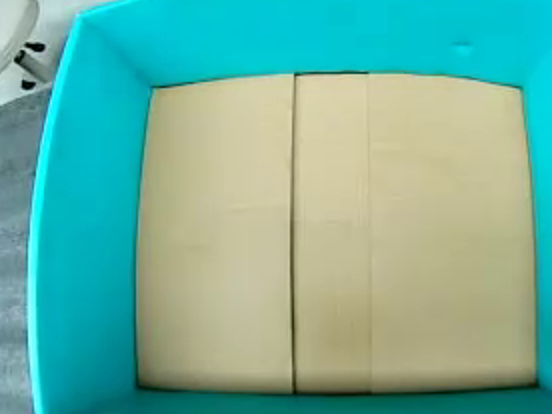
**For this image, determine the depth of the point at (491, 369). Measure in m. Reply in plain English.**
Depth: 0.298 m.

**Does the point at (349, 317) or the point at (27, 193) sit farther from the camera? Reply in plain English.**
The farther one is the point at (27, 193).

**Please report the distance between the lens and the point at (299, 163). Measure in m. Reply in plain English.**
Depth: 0.366 m.

